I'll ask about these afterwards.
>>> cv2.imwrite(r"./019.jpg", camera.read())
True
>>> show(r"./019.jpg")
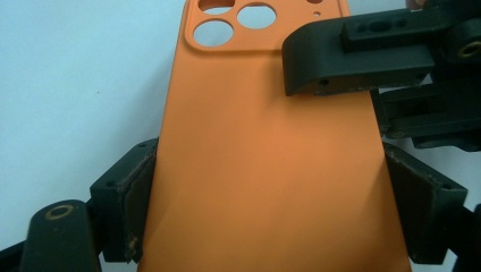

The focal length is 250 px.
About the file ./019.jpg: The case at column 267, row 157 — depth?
8.1 centimeters
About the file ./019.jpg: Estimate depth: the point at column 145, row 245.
7.4 centimeters
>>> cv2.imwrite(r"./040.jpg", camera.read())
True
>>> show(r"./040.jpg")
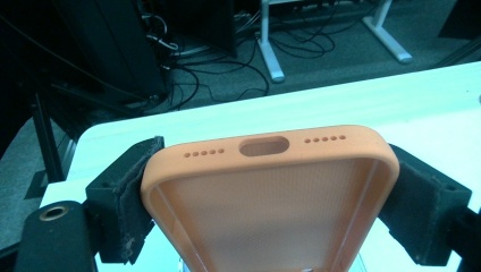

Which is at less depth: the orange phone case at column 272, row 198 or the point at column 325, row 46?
the orange phone case at column 272, row 198
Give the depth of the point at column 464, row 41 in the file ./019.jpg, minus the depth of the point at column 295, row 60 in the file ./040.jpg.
-138.3 centimeters
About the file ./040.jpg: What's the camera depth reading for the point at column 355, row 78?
131.6 centimeters
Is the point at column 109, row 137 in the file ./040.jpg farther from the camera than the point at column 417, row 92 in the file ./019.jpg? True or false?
true
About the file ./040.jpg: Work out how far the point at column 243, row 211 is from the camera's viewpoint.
8.3 centimeters
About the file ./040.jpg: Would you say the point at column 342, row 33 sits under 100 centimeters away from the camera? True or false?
false
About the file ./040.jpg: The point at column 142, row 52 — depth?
106.7 centimeters
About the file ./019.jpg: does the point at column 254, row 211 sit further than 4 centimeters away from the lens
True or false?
true
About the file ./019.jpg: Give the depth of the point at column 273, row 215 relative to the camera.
7.5 centimeters
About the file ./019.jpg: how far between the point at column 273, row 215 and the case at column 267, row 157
1.8 centimeters
